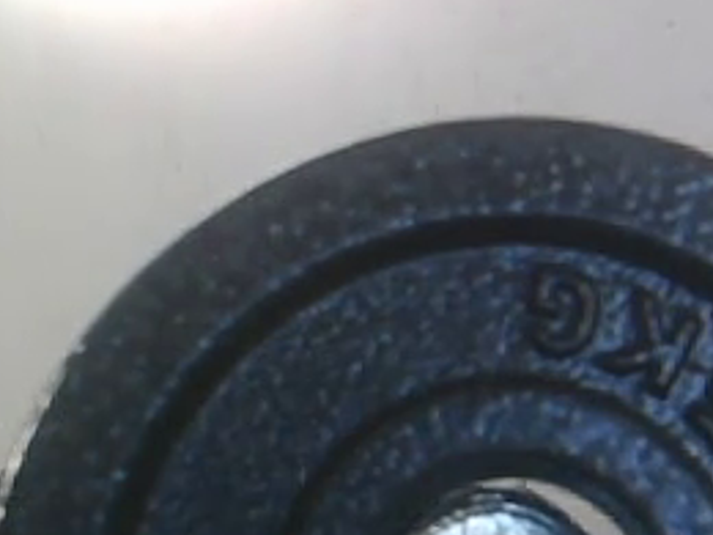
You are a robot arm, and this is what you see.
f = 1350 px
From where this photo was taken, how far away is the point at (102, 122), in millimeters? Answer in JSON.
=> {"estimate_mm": 486}
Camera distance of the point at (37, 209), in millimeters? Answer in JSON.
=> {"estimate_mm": 552}
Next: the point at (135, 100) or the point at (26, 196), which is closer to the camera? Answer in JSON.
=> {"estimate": "point at (135, 100)"}
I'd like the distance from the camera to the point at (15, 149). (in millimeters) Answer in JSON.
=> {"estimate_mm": 560}
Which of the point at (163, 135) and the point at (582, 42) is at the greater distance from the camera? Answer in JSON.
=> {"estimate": "point at (163, 135)"}
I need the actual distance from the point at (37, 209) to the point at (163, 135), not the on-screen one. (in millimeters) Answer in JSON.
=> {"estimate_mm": 126}
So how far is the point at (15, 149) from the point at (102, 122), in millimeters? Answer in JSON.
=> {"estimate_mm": 89}
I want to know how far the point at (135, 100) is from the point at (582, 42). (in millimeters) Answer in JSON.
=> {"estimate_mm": 219}
